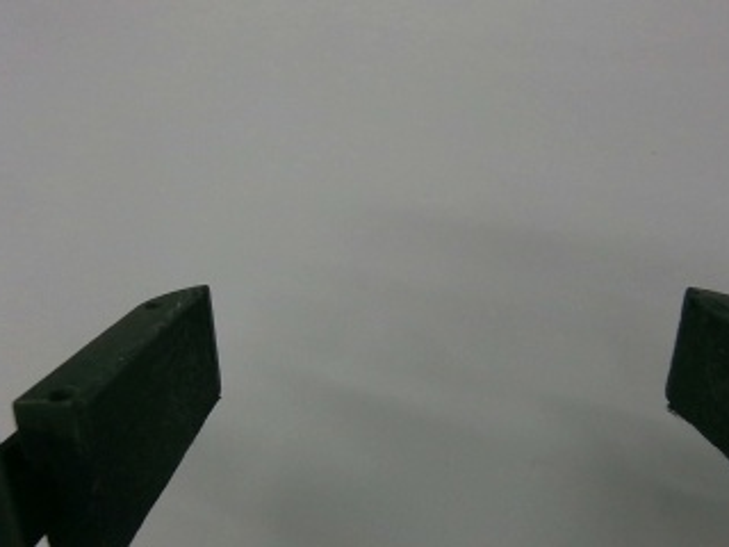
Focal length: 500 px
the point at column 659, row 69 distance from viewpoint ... 7.6 in
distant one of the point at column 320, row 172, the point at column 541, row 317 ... the point at column 320, row 172
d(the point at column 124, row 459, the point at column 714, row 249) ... 5.9 in
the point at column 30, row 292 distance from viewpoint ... 6.3 in
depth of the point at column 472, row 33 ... 9.1 in
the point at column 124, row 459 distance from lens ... 2.7 in
